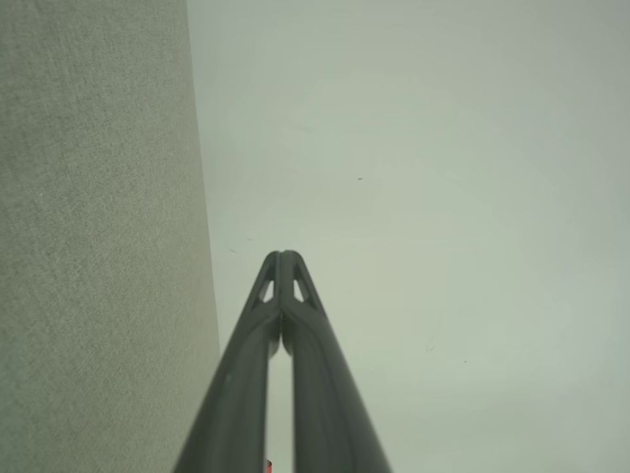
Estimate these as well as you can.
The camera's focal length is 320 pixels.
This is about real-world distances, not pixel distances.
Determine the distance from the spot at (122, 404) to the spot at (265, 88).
45.7 centimetres

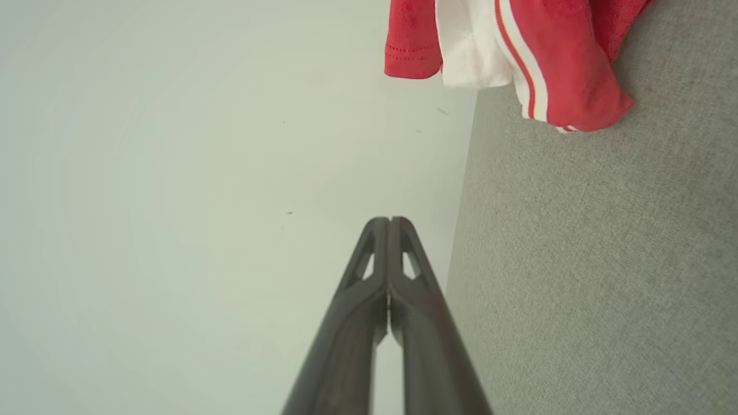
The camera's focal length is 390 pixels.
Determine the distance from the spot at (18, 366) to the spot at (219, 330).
40.5 centimetres

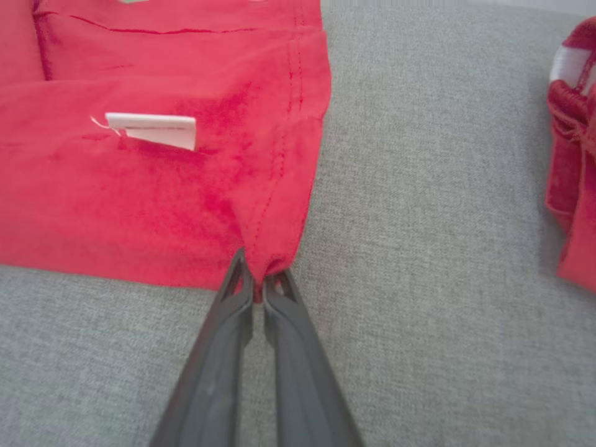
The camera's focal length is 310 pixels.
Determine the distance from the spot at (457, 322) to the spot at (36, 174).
17.6 centimetres

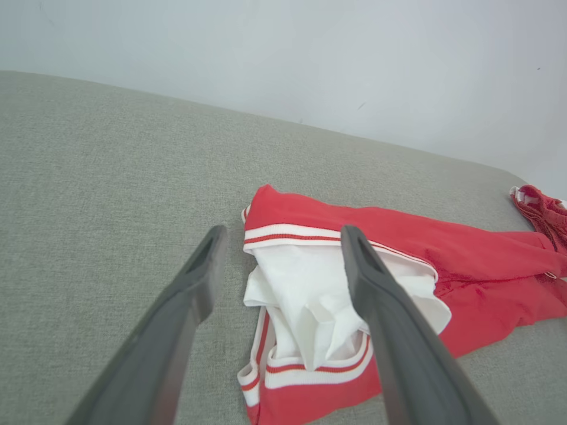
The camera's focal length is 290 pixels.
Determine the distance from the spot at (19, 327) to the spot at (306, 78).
54.6 centimetres

